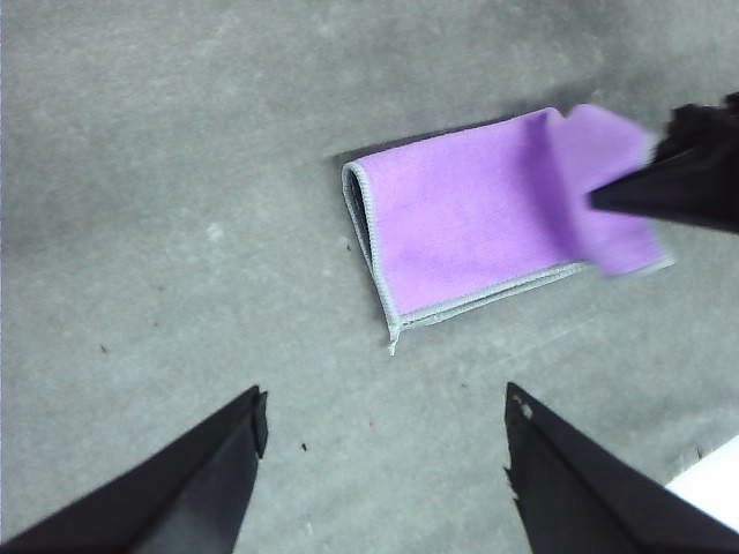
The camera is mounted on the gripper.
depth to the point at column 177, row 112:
30 centimetres
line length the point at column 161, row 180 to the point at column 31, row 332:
10 centimetres
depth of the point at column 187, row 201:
30 centimetres
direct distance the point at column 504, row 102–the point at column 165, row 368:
28 centimetres
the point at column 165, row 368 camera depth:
29 centimetres
